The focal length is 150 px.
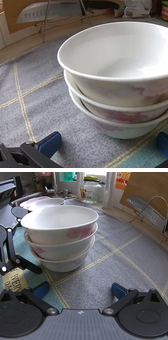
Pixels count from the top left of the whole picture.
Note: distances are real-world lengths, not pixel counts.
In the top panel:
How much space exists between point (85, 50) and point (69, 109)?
0.244 ft

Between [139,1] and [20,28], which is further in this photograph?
[139,1]

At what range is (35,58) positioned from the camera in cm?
29.8

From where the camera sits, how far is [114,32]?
166mm

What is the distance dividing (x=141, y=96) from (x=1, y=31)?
0.445 meters

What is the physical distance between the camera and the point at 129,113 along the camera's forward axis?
8.7 cm

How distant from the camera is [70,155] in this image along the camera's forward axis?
0.134m

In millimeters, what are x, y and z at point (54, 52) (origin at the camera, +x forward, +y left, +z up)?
(304, 64, 67)

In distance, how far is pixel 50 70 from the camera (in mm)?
254

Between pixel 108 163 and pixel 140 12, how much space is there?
507 millimetres

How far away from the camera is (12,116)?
0.183 m

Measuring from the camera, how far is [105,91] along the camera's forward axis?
0.083 meters

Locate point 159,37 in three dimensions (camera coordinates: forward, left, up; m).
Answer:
(0.141, -0.081, 0.054)

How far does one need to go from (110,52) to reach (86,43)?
0.031 meters

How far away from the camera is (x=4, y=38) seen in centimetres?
38.8

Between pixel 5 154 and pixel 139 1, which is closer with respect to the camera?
pixel 5 154

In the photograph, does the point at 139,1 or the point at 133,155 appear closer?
the point at 133,155
